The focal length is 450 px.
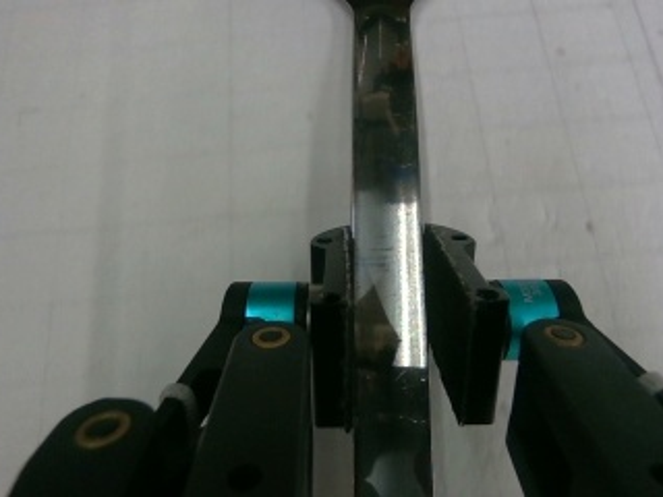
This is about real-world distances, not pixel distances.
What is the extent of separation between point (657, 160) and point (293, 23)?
113 mm

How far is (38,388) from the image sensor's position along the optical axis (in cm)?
11.4

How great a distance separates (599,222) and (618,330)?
0.028m

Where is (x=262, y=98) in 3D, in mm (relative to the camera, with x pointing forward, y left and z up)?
(134, 20, 45)

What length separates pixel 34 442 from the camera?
0.111 m

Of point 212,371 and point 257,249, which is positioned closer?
point 212,371

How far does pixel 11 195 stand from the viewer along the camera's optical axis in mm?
130

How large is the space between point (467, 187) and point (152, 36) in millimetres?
109

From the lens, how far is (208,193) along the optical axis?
126 millimetres

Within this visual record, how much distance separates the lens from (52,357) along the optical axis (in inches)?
4.57

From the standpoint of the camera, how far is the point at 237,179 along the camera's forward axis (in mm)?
127

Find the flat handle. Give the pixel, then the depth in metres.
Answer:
[386, 270], 0.090 metres

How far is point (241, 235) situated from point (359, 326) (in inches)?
1.96

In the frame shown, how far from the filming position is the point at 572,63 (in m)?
0.131

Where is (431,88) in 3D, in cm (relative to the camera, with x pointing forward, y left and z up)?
(13.1, -3.0, 4.7)

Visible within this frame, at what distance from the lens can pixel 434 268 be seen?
0.287ft

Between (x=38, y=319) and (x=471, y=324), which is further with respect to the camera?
(x=38, y=319)

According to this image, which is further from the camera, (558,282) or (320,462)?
(320,462)
